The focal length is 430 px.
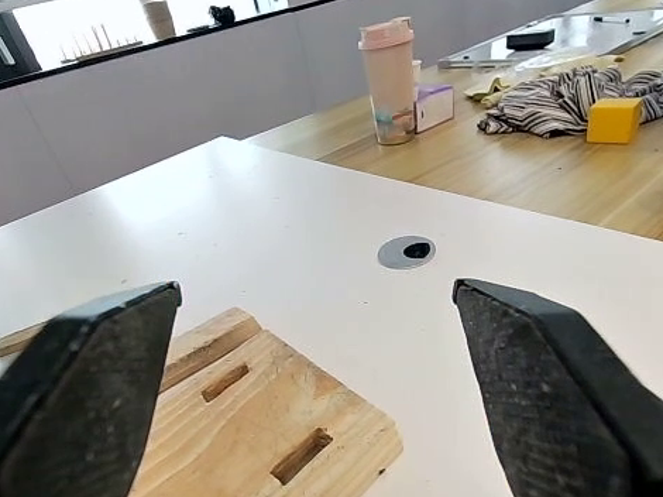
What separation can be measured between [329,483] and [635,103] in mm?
566

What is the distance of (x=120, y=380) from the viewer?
0.07 meters

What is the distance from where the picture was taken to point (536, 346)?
0.220 ft

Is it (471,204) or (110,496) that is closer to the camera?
(110,496)

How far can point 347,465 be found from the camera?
0.686 ft

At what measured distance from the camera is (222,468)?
21.7cm

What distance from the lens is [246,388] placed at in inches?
10.41

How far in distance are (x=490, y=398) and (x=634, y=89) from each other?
694 millimetres

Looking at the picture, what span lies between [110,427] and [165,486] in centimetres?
18.4

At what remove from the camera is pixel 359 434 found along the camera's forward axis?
224 millimetres

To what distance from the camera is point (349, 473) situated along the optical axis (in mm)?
208

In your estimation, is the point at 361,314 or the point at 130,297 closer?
the point at 130,297

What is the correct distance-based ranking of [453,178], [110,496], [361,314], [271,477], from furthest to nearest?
[453,178] > [361,314] > [271,477] > [110,496]

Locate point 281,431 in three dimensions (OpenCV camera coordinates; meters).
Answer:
(-0.028, 0.102, 0.231)

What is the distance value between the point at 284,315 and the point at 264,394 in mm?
125

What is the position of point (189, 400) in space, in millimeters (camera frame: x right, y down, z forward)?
(-93, 99, 270)

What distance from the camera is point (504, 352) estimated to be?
0.08 meters

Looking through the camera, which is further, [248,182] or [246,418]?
[248,182]

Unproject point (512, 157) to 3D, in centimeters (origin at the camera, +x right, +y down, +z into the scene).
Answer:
(23.1, -11.5, 57.2)

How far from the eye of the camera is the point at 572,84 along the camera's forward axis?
0.64 m

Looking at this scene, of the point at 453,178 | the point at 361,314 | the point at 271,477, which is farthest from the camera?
the point at 453,178

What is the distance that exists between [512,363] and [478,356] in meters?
0.02

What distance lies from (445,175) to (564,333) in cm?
53.5
